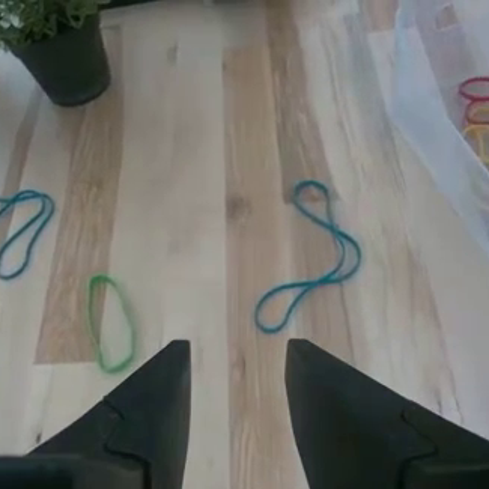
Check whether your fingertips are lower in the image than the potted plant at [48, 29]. Yep.
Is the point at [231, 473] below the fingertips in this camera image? Yep.
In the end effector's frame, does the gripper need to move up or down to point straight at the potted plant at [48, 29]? Move the gripper up.
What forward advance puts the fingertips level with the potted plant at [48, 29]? 0.320 metres more.
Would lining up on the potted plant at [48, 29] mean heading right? Nope.
